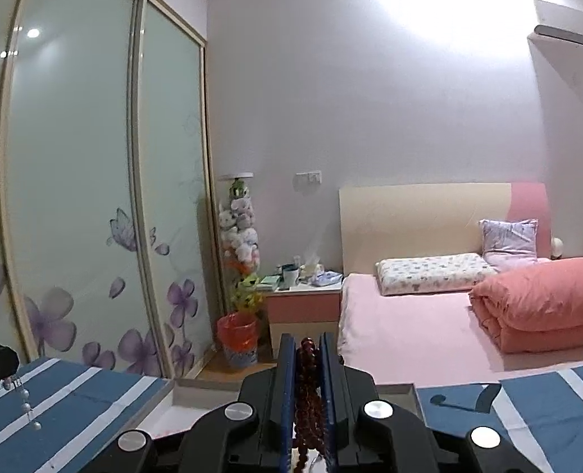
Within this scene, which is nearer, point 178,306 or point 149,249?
point 149,249

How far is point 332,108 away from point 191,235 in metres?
1.24

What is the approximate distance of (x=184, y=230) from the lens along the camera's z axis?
201.1 cm

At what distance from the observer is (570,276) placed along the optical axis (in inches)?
38.09

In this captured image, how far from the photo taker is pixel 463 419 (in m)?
0.33

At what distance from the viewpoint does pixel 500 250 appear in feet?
6.18

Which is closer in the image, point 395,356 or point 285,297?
point 395,356

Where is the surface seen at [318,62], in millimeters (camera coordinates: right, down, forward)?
(173, -1216, 2201)

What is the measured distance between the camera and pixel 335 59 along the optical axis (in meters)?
2.18

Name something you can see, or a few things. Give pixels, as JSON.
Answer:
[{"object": "pale bead strand", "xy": [27, 405]}]

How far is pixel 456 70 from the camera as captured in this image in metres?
2.02

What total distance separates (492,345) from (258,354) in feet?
4.82

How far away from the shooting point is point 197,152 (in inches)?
88.34

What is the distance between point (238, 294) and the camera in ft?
7.28

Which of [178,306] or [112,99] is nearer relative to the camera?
[112,99]

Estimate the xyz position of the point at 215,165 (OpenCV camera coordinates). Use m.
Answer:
(-0.538, -0.509, 2.398)

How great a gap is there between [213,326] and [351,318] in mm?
1136

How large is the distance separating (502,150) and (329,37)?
4.718 feet
